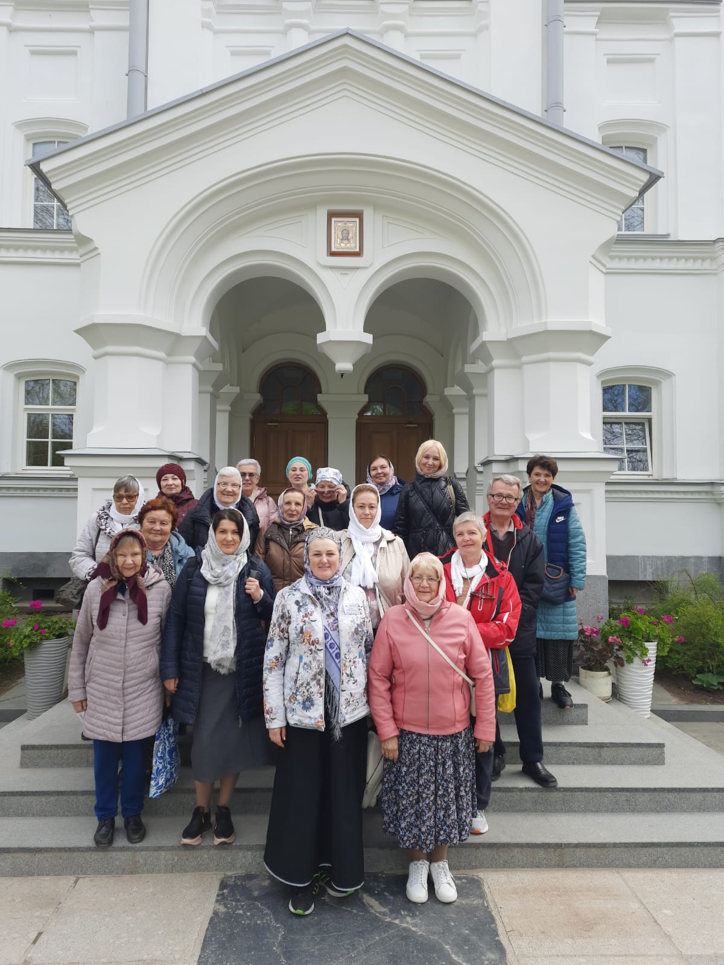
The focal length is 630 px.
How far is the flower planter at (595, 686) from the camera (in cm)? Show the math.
Edge pixels: (606, 669), (606, 701)
Real size ~ 28.8 cm
Size in pixels = 701 - 669 = 32 px
Distance = focal length * real size / size in pixels = 630 * 28.8 / 32 = 567.0 cm
